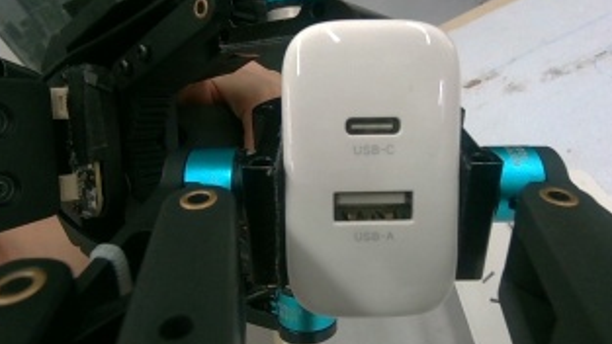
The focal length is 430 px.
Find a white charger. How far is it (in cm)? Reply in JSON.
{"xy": [370, 71], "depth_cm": 8.2}
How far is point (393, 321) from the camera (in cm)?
24.0
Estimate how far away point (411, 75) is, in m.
0.082
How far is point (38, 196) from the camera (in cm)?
12.4
